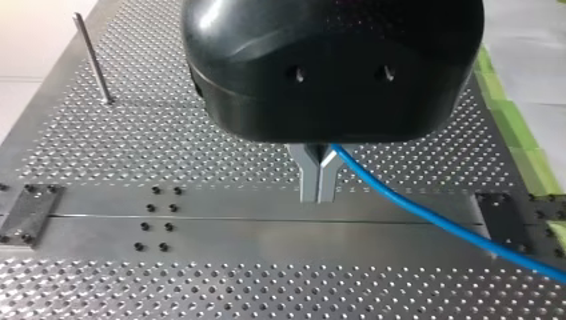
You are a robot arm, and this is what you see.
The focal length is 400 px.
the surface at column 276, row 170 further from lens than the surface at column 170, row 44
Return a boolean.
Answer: False
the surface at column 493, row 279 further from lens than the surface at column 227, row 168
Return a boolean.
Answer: False
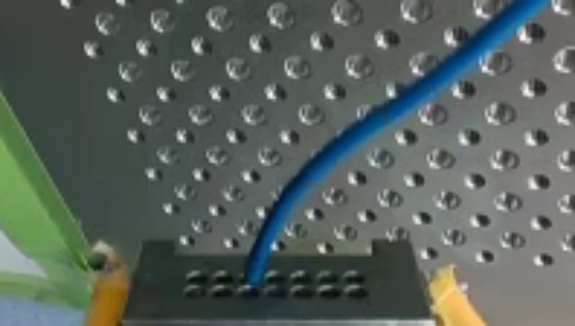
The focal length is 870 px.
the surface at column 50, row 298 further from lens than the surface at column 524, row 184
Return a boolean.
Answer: True
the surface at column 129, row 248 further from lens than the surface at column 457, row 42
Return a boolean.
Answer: True
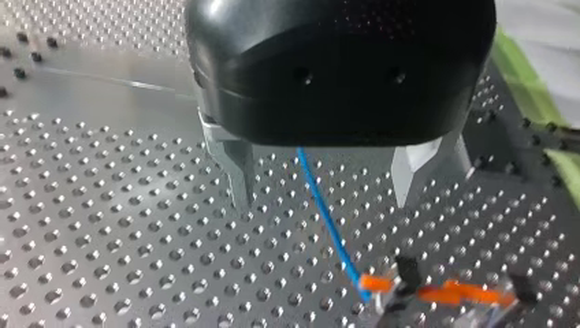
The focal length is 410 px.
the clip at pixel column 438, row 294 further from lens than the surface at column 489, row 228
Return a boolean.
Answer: False
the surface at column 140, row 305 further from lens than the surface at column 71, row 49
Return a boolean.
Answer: False
